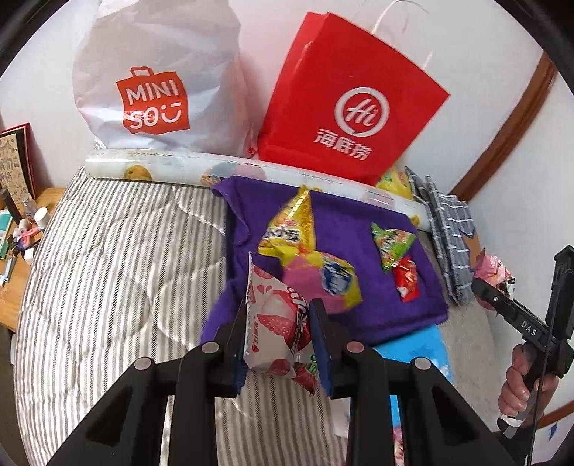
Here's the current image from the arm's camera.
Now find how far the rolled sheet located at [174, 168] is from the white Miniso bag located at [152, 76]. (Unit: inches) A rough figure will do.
5
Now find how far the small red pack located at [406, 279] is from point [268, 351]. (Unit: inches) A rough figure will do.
11
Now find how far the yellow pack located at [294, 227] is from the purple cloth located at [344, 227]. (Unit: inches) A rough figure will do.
5
